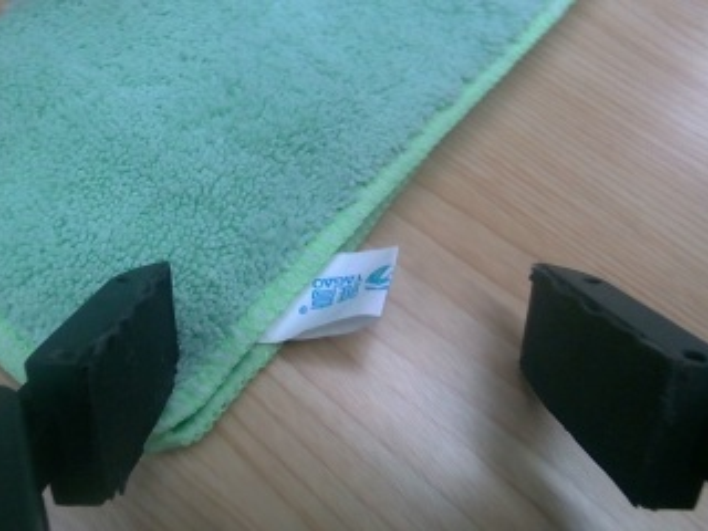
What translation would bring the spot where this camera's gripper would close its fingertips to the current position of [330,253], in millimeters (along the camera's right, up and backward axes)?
(-3, 9, 13)

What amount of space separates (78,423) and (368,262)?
60mm

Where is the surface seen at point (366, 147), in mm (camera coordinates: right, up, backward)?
(3, 28, -112)

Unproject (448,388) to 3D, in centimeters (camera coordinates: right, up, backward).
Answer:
(2.0, -2.6, -10.5)

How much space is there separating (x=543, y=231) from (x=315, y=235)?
0.059 meters

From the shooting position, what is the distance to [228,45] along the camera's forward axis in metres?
0.129

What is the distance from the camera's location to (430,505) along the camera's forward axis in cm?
9.5

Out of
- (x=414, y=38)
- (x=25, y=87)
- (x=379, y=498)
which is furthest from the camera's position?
(x=414, y=38)

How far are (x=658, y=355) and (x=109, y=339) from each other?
71 mm

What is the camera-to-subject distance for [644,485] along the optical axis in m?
0.068

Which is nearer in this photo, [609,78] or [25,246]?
[25,246]

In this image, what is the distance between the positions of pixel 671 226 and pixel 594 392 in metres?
0.072

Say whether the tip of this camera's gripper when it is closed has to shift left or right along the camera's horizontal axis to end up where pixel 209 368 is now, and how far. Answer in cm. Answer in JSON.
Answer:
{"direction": "left", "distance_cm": 2.7}

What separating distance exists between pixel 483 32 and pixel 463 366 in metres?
0.099

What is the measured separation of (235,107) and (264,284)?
0.049 metres

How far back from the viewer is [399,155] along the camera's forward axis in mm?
125

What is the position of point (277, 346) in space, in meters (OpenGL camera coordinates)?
(-0.017, -0.017, -0.102)

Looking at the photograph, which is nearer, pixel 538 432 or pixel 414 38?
pixel 538 432

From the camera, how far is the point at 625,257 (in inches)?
4.79

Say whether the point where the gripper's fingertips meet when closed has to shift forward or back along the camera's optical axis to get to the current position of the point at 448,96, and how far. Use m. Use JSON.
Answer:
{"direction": "forward", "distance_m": 0.021}

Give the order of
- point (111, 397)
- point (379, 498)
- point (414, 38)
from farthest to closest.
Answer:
point (414, 38) → point (379, 498) → point (111, 397)

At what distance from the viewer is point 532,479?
3.87 inches

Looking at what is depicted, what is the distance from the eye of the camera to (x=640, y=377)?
0.221 feet

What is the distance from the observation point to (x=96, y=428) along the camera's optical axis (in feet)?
0.190

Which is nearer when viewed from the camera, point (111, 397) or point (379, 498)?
point (111, 397)

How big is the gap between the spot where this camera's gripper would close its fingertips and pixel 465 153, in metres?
0.052

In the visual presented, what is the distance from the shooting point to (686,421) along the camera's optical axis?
6.5 centimetres
